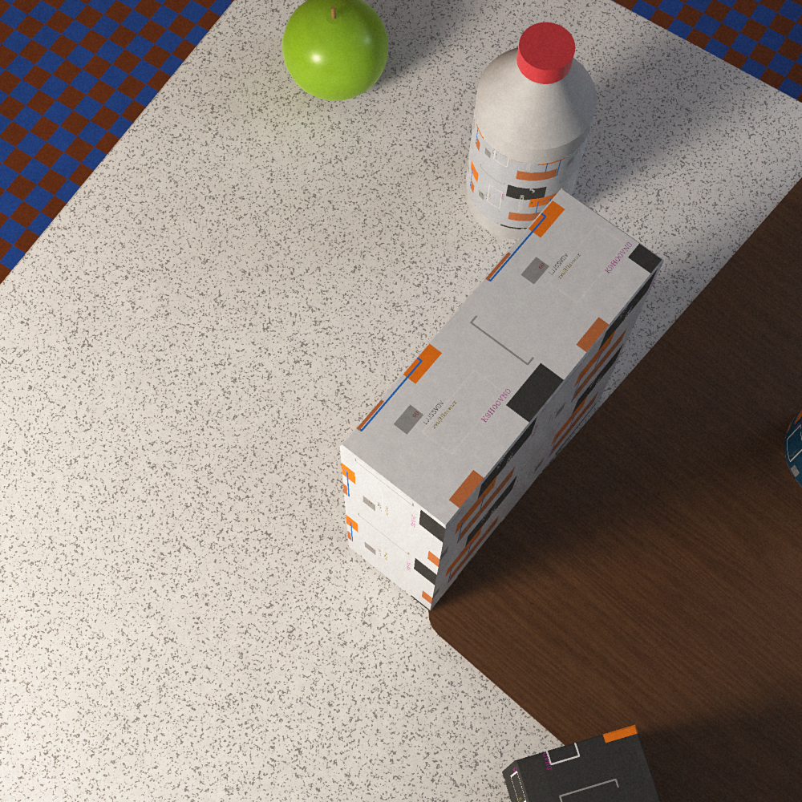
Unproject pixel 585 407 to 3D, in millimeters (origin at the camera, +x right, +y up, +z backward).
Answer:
(106, -4, -776)

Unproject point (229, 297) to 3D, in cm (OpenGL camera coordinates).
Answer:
(-10.7, 6.5, -84.1)

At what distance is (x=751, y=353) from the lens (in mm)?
833

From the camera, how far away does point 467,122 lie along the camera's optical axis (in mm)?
886

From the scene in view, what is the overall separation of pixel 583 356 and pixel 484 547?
20.3 cm

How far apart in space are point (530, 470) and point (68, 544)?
0.272m

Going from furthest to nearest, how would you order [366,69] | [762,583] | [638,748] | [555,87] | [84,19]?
[84,19] > [366,69] > [762,583] > [555,87] > [638,748]

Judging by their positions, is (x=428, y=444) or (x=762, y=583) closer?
(x=428, y=444)

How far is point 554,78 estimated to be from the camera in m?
0.721

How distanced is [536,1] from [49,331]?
0.393 metres

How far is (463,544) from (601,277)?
16.1cm

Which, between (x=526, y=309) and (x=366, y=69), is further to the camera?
(x=366, y=69)

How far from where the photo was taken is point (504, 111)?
74.6cm

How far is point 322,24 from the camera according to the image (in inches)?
32.93

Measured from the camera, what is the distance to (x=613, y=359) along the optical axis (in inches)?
28.94

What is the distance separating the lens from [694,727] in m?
0.757

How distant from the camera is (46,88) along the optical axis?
1.760 metres
